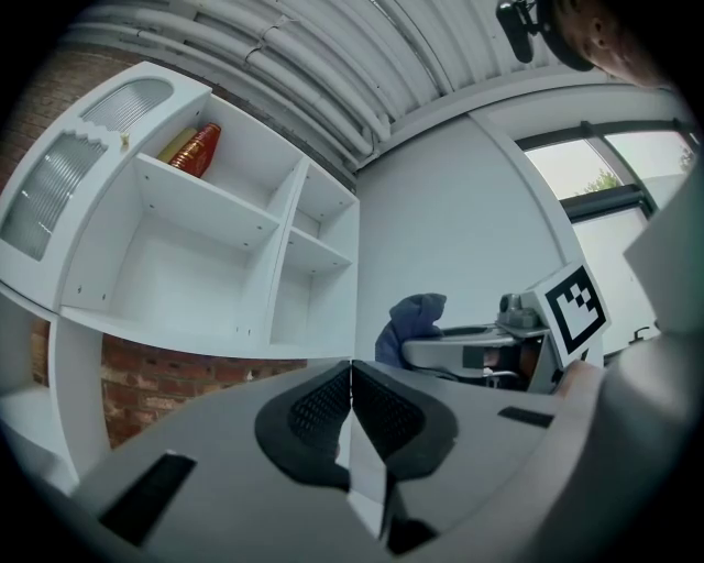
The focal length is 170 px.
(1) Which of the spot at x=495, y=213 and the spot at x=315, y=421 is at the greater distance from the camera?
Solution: I'd go with the spot at x=495, y=213.
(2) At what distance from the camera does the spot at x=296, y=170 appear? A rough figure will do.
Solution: 0.48 m, roughly.
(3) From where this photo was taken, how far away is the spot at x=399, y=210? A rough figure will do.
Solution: Somewhere near 0.97 m.
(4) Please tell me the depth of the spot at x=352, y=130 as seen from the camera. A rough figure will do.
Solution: 0.86 m from the camera.
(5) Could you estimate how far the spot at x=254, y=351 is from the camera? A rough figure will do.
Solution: Depth: 0.29 m.
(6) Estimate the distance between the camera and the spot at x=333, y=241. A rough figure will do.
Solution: I'd estimate 0.71 m.
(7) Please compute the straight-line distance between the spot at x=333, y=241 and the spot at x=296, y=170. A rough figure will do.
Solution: About 0.32 m apart.
